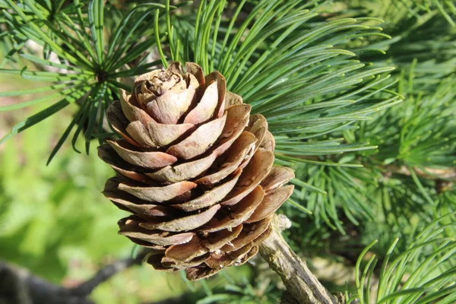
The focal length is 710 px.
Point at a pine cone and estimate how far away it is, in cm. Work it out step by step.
Pixel: (193, 172)
Edges: (156, 70), (225, 266)
Size in the image = √((225 - 156)² + (266 - 70)²) = 208 px
Physical size ≈ 2.9 cm
Depth = focal length × physical size / size in the image = 710 × 2.9 / 208 = 9.9 cm
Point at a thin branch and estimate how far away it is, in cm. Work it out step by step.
Pixel: (106, 275)
Edges: (71, 293), (143, 253)
Size in the image = √((143 - 71)² + (293 - 253)²) = 82 px
Physical size ≈ 2.2 cm
Depth = focal length × physical size / size in the image = 710 × 2.2 / 82 = 19.0 cm
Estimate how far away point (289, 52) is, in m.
0.107
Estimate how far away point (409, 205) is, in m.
0.138
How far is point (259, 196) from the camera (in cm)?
10.0
